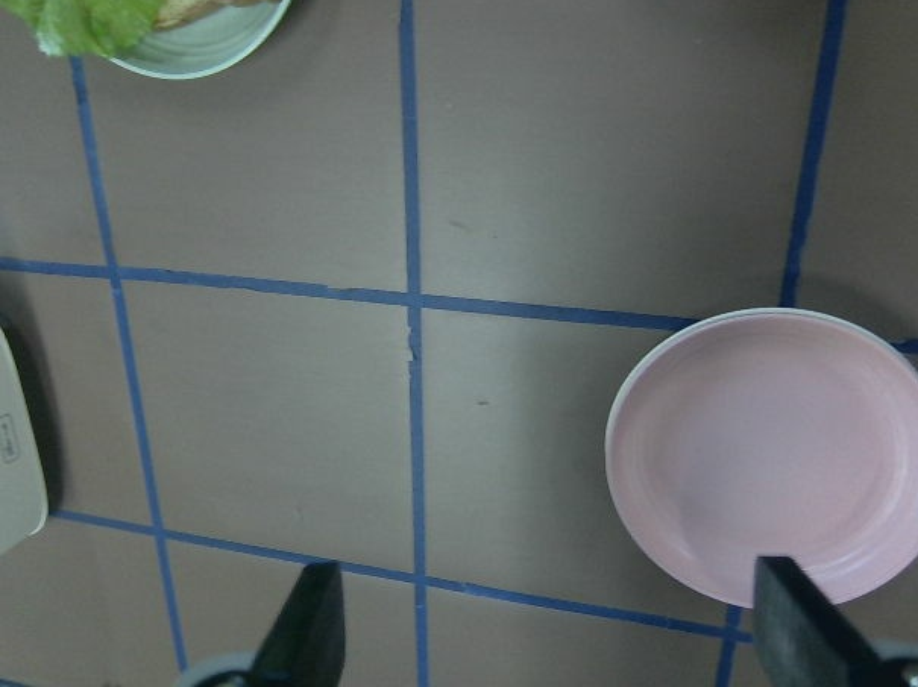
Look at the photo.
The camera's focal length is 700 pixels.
[request] For alignment with the pink plate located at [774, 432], what lateral step should the arm take?
[A] 16.9 cm to the right [B] 16.9 cm to the left
[reply] [A] 16.9 cm to the right
[request] Looking down the gripper's axis, how far ahead of the tips is the pink plate?
[A] 20.5 cm [B] 41.8 cm [C] 29.3 cm
[reply] [C] 29.3 cm
